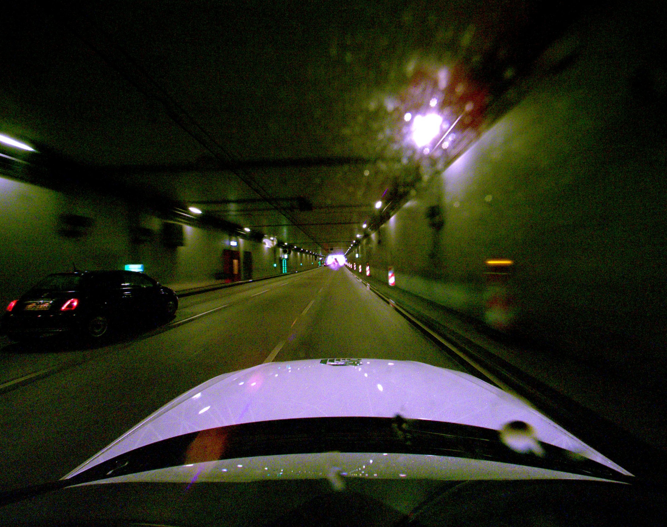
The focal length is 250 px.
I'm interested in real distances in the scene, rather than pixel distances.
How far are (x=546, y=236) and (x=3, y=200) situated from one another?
12955 mm

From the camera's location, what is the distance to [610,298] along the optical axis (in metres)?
2.99

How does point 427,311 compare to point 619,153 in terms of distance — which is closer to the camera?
point 619,153

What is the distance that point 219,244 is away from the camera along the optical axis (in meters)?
19.8

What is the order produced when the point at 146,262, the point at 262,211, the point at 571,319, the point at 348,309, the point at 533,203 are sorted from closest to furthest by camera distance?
the point at 571,319, the point at 533,203, the point at 348,309, the point at 146,262, the point at 262,211

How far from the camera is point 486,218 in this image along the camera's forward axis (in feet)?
18.0

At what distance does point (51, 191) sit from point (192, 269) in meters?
8.29

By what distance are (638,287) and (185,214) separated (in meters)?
17.8

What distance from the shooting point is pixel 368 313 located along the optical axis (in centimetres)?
782

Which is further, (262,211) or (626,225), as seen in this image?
(262,211)

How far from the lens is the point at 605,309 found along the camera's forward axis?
3055 millimetres

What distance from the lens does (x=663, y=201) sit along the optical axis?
247cm

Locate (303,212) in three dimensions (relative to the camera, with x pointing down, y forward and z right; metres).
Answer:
(-3.50, 17.60, -2.07)

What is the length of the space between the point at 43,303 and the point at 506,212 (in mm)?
8679

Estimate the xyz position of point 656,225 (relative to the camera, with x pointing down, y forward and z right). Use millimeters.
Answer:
(-383, 2541, 3279)

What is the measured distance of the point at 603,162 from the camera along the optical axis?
3032 mm

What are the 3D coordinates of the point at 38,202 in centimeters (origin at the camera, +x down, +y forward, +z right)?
(-187, 798, -913)

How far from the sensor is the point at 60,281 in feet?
16.2

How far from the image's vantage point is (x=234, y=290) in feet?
49.2

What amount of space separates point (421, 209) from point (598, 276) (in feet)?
23.2

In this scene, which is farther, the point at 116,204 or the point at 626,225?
the point at 116,204

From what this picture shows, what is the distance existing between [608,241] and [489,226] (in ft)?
8.02

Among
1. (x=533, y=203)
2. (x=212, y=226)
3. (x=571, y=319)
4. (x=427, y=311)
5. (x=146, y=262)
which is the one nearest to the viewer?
(x=571, y=319)
